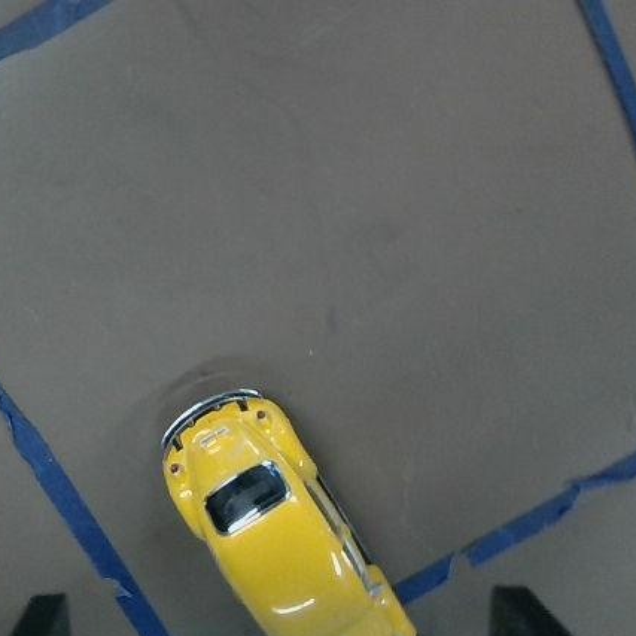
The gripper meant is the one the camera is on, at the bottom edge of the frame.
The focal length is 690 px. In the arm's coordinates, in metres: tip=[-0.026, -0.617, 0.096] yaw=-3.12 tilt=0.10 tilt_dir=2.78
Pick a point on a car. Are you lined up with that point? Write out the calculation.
Car: pixel (247, 490)
Spot straight below the gripper: (244, 512)
Gap right in the image ≈ 0.001 m
Gap up in the image ≈ 0.006 m
Image right, in the arm's axes = (cos(yaw), sin(yaw)) = (cos(-3.12), sin(-3.12)) = (-1.000, -0.022)
Image up, in the arm's axes = (-sin(yaw), cos(yaw)) = (0.022, -1.000)
Move = gap right · image right + gap up · image up = 0.001 · (-1.000, -0.022) + 0.006 · (0.022, -1.000) = (-0.001, -0.006) m
New position = tip + move = (-0.026, -0.617) + (-0.001, -0.006) = (-0.027, -0.623) m
Distance to move = √((-0.001)² + (-0.006)²) = 0.006 m
Lined up (within 0.02 m)? 0.006 < 0.02, so yes
